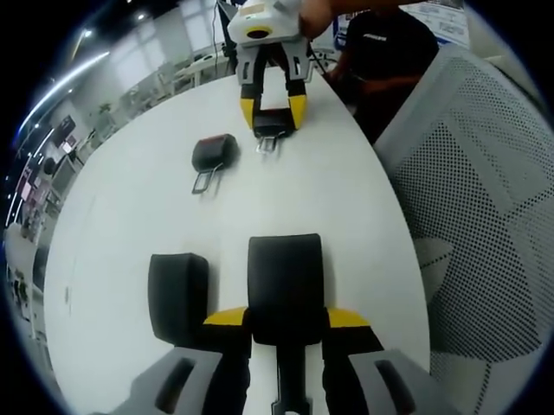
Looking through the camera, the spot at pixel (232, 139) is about 20 centimetres away.
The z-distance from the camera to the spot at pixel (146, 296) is 13 centimetres.
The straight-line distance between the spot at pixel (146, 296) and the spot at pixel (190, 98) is 48 centimetres.
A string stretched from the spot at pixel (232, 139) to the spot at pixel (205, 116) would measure 15 centimetres.
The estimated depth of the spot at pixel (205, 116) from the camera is 28 centimetres.
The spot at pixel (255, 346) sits 11 centimetres from the camera.
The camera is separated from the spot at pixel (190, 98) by 37 centimetres.
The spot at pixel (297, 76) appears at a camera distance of 18 centimetres.
